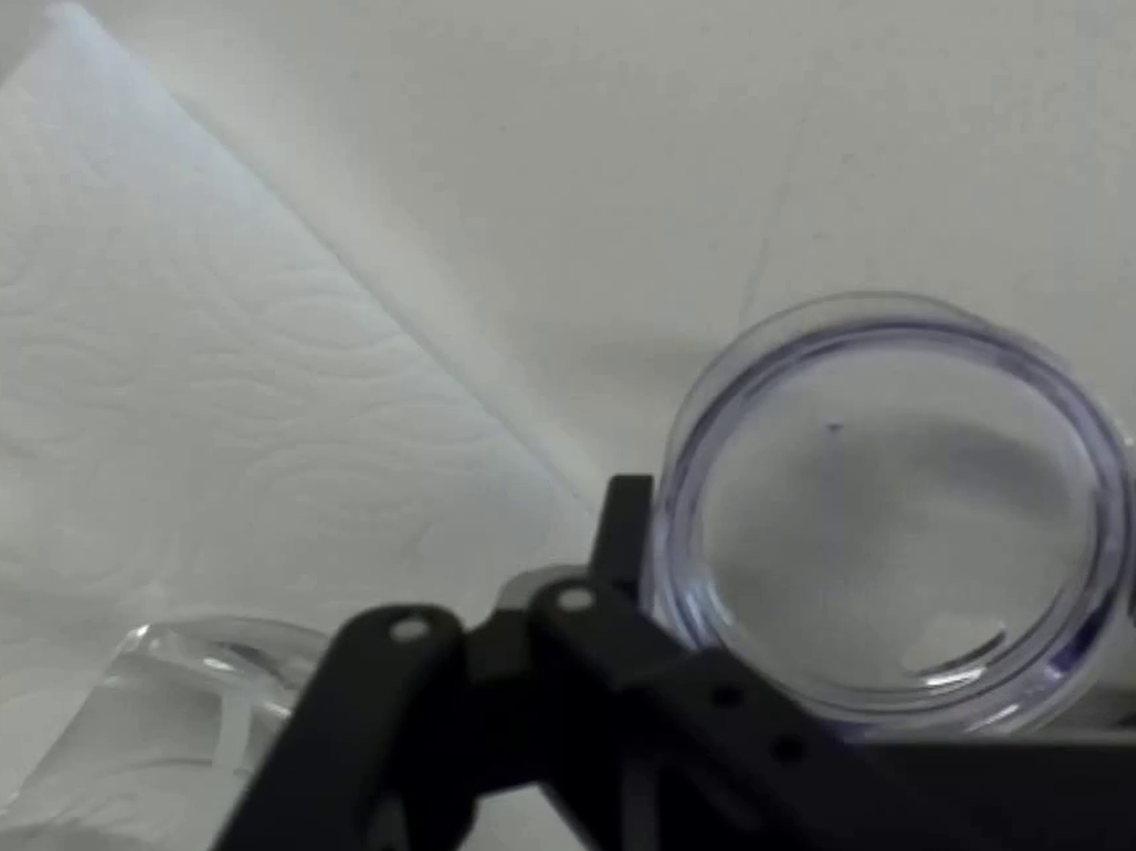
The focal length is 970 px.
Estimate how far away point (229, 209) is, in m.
0.19
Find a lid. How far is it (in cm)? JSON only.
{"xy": [903, 496], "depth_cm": 20.0}
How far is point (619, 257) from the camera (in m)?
0.19
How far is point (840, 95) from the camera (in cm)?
17.9
